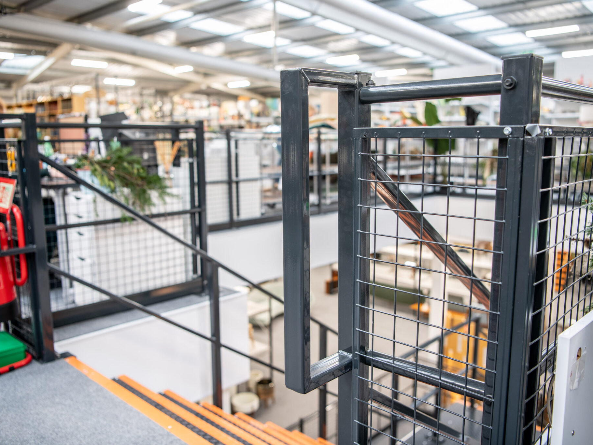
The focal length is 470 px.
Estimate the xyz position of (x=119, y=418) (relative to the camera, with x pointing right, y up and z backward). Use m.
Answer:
(-0.77, -0.86, -2.06)

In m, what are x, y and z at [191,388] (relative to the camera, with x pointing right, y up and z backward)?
(-0.79, -1.24, -3.55)

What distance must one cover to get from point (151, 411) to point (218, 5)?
8082 mm

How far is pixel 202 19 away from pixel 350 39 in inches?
145

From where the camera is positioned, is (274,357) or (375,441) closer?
(375,441)

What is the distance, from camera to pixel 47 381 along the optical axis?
7.75ft

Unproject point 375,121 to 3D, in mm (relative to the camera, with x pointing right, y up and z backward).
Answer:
(1771, 2255, -10551)

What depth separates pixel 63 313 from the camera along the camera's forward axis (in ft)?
10.4

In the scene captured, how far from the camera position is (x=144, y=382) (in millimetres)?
3313

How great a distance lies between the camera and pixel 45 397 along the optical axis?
7.23 feet

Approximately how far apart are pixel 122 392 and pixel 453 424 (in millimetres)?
1529

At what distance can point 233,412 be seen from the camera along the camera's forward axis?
7.10m

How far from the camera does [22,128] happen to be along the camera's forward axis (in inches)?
94.6

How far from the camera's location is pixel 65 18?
9.28 m

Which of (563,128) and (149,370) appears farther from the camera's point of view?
(149,370)

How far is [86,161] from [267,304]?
6.96 meters

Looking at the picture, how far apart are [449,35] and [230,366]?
9991 mm

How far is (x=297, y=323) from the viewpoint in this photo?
100 centimetres

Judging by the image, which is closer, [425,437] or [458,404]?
[425,437]

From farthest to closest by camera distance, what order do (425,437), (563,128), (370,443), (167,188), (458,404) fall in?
(167,188) → (458,404) → (425,437) → (370,443) → (563,128)

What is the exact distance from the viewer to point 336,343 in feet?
32.9

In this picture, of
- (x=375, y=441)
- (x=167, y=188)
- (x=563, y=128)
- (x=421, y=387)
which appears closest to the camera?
(x=563, y=128)

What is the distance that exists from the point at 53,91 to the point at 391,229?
369 inches
